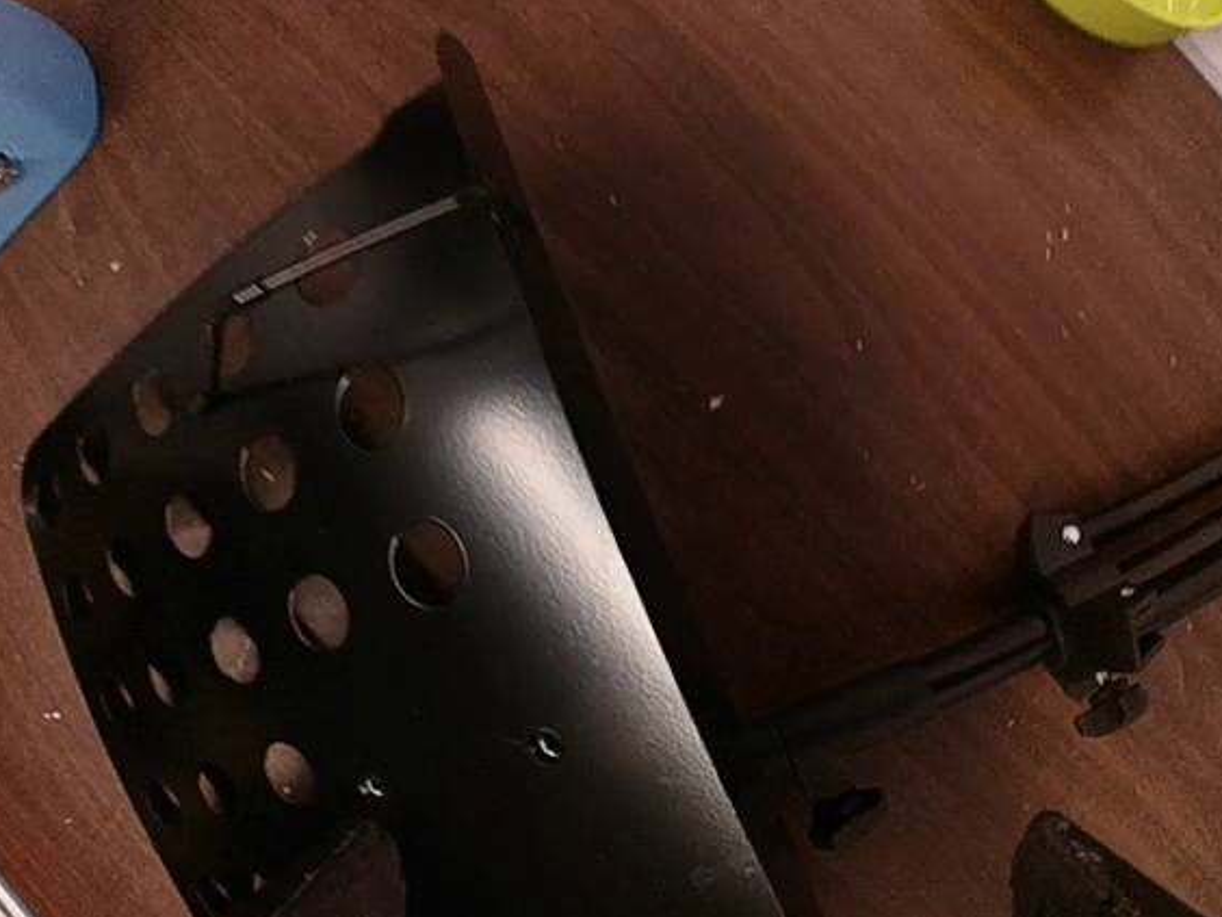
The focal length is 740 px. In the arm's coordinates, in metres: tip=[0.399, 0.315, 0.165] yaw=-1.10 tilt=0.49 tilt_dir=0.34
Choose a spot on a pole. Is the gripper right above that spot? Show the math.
Pole: pixel (900, 699)
Where the gripper would land: (682, 743)
Offset right in the picture ~ 0.068 m
Offset up in the picture ~ -0.005 m, ignoring height (the point only appears above the landing spot because of the viewpoint)
Picture right, in the arm's axes = (cos(yaw), sin(yaw)) = (cos(-1.10), sin(-1.10)) = (0.454, -0.891)
Picture up, in the arm's axes = (-sin(yaw), cos(yaw)) = (0.891, 0.454)
Move = offset right * picture right + offset up * picture up = 0.068 * (0.454, -0.891) + (-0.005) * (0.891, 0.454) = (0.026, -0.063) m
New position = tip + move = (0.399, 0.315) + (0.026, -0.063) = (0.425, 0.252) m
Distance to move = sqrt(0.026**2 + (-0.063)**2) = 0.068 m
Lined up (within 0.02 m)? 0.068 >= 0.02, so no
